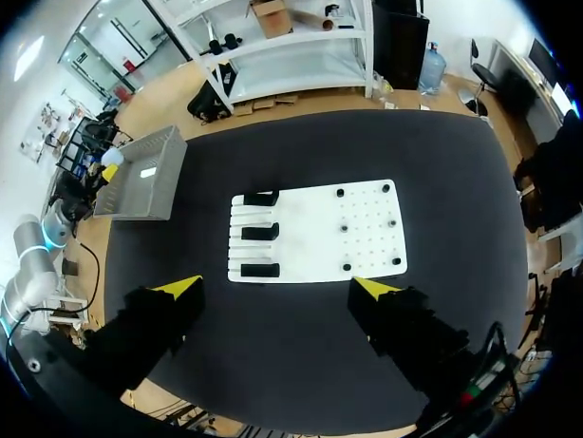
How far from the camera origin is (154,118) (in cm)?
187.7

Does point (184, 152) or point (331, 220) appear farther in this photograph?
point (184, 152)

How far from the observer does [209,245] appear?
1.178ft

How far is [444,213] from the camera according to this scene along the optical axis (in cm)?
28.3

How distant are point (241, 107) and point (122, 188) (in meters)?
1.275

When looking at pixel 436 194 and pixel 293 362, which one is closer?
pixel 293 362

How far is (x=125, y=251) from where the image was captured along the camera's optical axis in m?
0.410

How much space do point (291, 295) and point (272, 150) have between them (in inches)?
10.83

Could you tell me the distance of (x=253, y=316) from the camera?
1.001 ft

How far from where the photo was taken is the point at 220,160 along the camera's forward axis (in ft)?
1.356

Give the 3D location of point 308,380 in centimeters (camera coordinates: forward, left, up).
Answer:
(25.6, -3.1, -27.2)

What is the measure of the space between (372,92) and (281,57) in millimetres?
896

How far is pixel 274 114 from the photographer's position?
138.7 centimetres

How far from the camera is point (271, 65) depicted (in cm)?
139.4

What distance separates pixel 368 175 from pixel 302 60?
162.0 centimetres

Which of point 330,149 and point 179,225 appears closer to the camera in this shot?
point 330,149

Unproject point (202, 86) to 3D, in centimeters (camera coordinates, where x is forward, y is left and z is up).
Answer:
(154.3, 87.6, 131.5)

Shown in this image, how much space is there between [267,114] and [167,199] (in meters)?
1.273

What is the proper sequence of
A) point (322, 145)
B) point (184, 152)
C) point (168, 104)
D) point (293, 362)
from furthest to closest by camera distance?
1. point (168, 104)
2. point (184, 152)
3. point (322, 145)
4. point (293, 362)

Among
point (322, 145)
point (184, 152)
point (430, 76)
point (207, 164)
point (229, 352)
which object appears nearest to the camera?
point (229, 352)

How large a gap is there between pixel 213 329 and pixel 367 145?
45.1 cm

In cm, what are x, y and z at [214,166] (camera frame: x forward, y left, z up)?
(41.2, 17.1, 11.5)

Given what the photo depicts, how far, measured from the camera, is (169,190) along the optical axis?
398 mm
